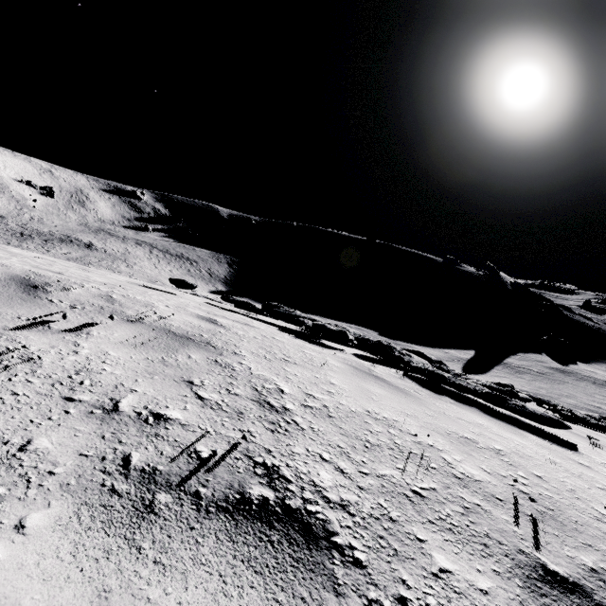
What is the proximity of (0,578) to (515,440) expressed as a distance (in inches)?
161

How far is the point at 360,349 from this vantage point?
28.5 ft

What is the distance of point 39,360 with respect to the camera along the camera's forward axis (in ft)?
6.18

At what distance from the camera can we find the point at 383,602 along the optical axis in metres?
1.07

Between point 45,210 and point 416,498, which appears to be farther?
point 45,210

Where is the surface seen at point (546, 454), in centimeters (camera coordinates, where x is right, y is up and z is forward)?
(258, -160, 320)

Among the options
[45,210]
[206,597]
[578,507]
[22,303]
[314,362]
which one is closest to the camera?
[206,597]

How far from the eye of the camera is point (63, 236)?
62750 millimetres

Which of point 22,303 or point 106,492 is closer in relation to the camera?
point 106,492

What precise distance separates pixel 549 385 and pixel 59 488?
180ft

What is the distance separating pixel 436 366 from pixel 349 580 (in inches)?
344

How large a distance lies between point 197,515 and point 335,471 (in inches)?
32.2

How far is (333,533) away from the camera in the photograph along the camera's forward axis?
4.23 ft

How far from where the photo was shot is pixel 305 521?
131cm

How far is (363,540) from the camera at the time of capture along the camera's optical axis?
130 cm

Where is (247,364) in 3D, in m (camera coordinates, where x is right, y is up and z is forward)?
(-0.54, -0.59, 2.95)

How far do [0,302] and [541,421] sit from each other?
632 cm

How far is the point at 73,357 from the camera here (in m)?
2.04

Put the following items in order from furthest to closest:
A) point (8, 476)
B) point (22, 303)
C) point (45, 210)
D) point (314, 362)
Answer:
point (45, 210)
point (314, 362)
point (22, 303)
point (8, 476)

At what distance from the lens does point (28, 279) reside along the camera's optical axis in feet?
11.1

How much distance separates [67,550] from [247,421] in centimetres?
108

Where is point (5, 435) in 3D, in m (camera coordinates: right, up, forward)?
(-1.24, -0.55, 1.26)
